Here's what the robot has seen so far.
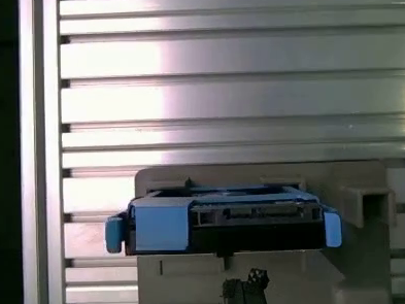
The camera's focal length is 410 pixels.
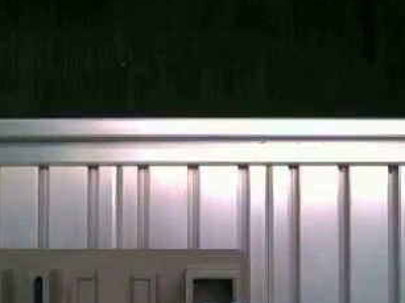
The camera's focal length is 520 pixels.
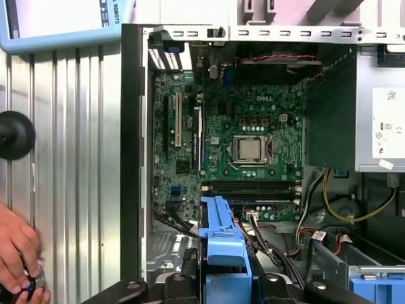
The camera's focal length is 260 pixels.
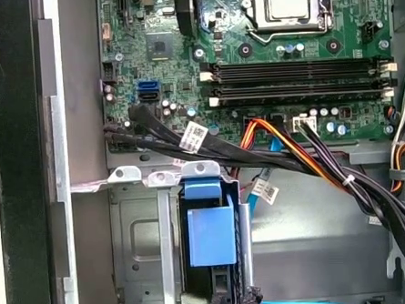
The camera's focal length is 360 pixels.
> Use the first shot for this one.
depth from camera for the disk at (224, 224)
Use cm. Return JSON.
{"value_cm": 20.5}
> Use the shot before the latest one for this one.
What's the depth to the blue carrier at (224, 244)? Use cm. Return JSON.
{"value_cm": 13.0}
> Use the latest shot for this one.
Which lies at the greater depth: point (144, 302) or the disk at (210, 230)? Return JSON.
{"value": "point (144, 302)"}
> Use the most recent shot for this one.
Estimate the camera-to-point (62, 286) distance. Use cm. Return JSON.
{"value_cm": 14.9}
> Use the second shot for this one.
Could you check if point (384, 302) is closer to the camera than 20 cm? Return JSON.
{"value": false}
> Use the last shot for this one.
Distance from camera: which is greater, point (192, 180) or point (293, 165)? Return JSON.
{"value": "point (293, 165)"}
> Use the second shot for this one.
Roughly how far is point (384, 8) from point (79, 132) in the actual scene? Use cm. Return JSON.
{"value_cm": 104.8}
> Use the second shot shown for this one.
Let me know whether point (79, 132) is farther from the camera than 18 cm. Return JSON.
{"value": true}
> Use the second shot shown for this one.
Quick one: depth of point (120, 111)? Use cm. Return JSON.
{"value_cm": 125.2}
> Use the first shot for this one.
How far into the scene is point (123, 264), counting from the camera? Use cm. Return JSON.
{"value_cm": 36.4}
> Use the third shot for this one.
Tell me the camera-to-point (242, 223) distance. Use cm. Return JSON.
{"value_cm": 41.6}
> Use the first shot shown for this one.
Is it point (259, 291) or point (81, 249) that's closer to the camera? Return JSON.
{"value": "point (259, 291)"}
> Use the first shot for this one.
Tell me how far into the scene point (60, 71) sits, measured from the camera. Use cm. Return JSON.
{"value_cm": 36.8}
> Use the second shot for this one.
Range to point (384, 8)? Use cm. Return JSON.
{"value_cm": 126.5}
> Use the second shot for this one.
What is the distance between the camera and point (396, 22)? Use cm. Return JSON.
{"value_cm": 126.1}
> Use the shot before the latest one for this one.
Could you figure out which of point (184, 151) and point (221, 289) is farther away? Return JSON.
{"value": "point (184, 151)"}
